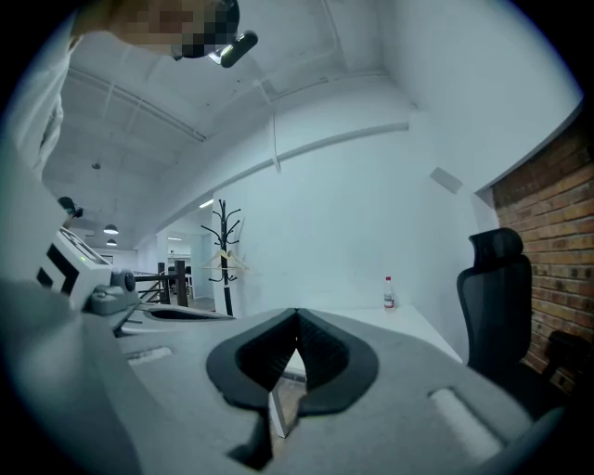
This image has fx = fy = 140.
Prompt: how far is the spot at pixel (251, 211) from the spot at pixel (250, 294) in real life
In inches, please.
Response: 33.9 inches

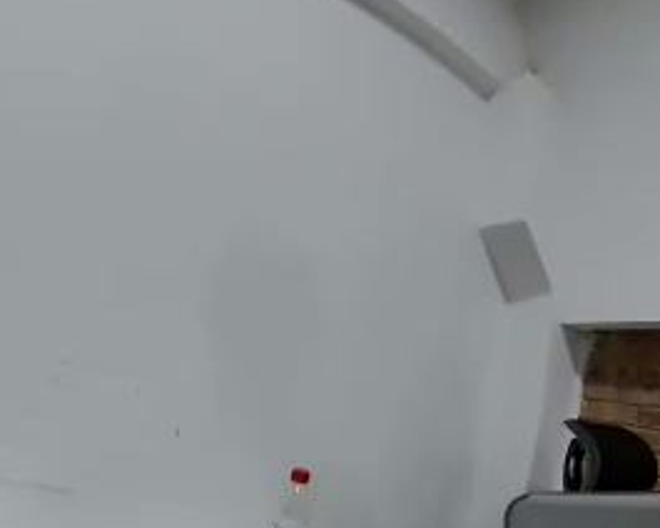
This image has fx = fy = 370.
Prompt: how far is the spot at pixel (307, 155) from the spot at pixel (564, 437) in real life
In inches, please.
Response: 40.9 inches

